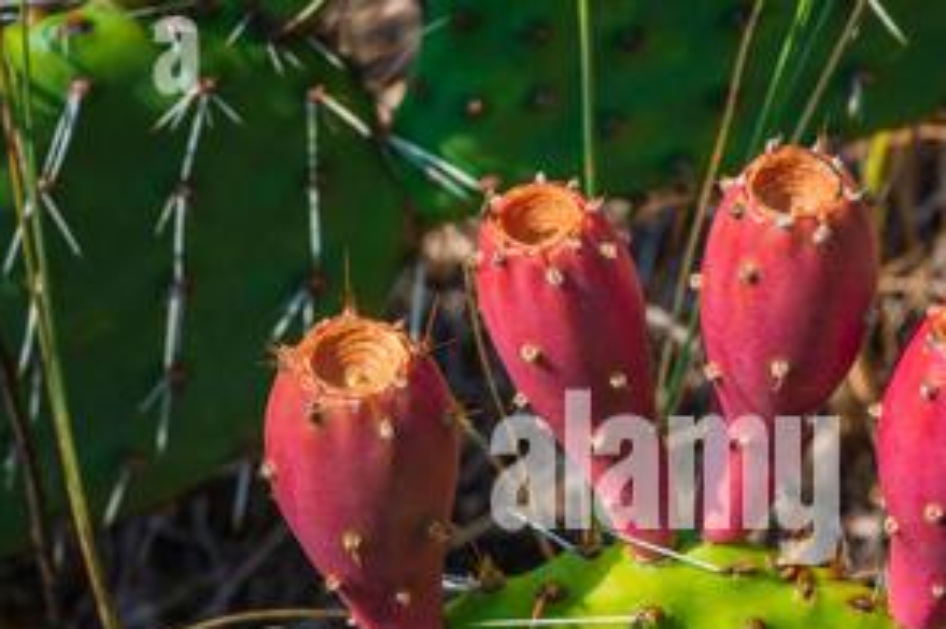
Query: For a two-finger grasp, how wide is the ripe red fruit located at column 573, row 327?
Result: around 2.2 centimetres
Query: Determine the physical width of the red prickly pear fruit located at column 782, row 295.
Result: around 2.4 centimetres
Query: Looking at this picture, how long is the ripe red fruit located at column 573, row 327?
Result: around 5.5 centimetres
